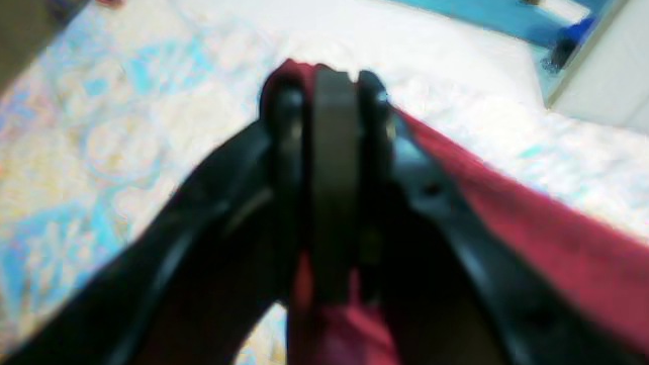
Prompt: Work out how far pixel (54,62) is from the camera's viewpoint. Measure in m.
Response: 0.622

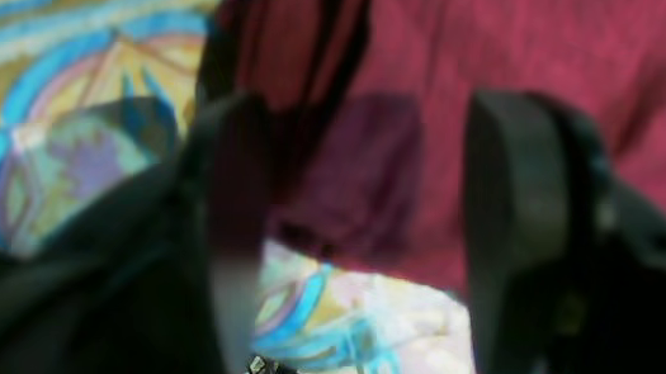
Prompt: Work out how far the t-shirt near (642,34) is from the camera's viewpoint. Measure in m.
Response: 0.175

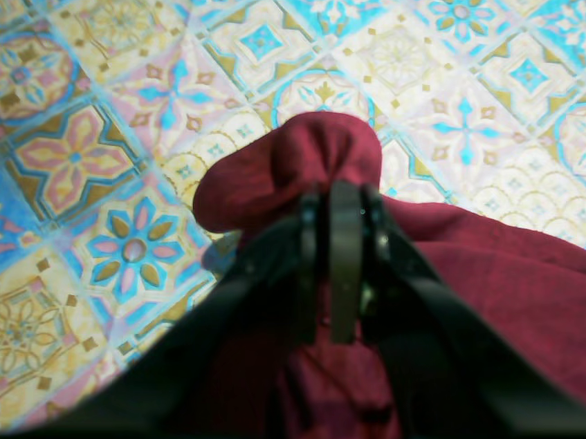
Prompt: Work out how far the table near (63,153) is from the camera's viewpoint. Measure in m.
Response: 0.311

